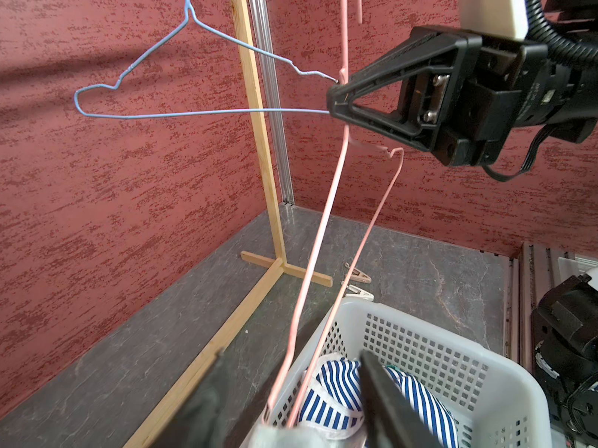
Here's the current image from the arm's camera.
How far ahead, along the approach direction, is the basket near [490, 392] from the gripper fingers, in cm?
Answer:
roughly 13.5 cm
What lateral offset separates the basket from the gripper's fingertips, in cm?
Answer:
right 25.4 cm
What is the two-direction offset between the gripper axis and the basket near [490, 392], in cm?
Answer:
right 25.4 cm, down 24.4 cm
